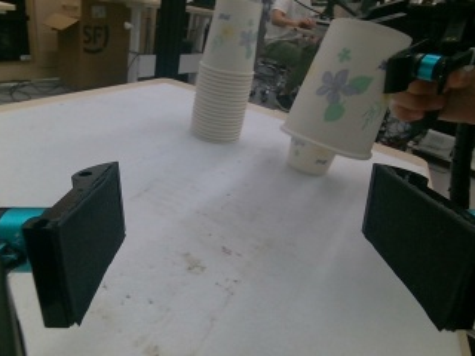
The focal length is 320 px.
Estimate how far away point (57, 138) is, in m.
0.364
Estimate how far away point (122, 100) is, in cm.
52.8
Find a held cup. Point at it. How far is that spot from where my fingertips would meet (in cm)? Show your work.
Where the fingertips would meet: at (242, 199), depth ≈ 11.4 cm
Held cup: at (342, 89), depth ≈ 20.6 cm
Ahead = object depth − fingertip depth = 20.6 − 11.4 = 9.2 cm
Right of the fingertips ≈ 7.2 cm
Down from the fingertips ≈ -6.4 cm
Total distance = √(ahead² + right² + down²) = √(9.2² + 7.2² + (-6.4)²) = 13.3 cm
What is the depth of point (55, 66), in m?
2.670
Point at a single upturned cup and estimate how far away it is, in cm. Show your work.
Pixel: (310, 157)
Edges: (288, 151), (328, 165)
Span in the image = √((328 − 288)² + (165 − 151)²) = 42 px
Physical span ≈ 5.2 cm
Distance = focal length × physical span ÷ span in the image = 320 × 5.2 ÷ 42 = 39.6 cm
